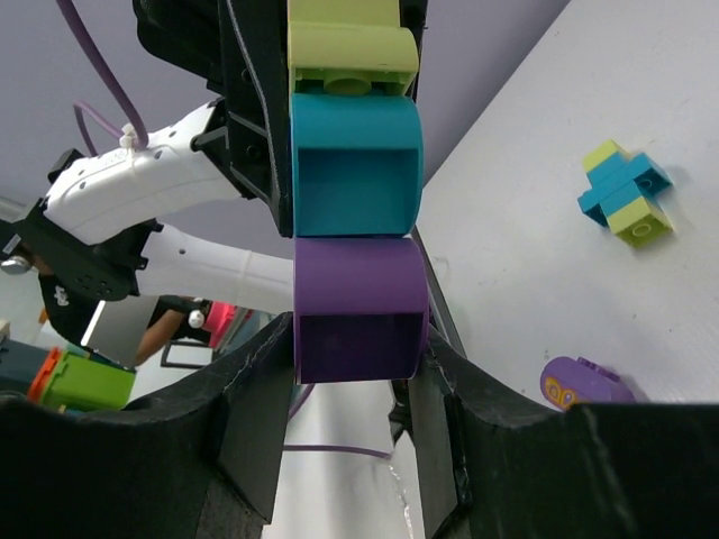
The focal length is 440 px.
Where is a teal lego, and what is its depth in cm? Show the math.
Location: (357, 152)
Opposite edges: (357, 98), (357, 236)
Size in pixels = 236 - 98 = 138 px
Physical size ≈ 3.5 cm
Depth = focal length × physical size / size in pixels = 440 × 3.5 / 138 = 11.2 cm
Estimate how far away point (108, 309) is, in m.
0.853
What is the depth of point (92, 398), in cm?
202.5
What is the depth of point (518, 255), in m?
0.481
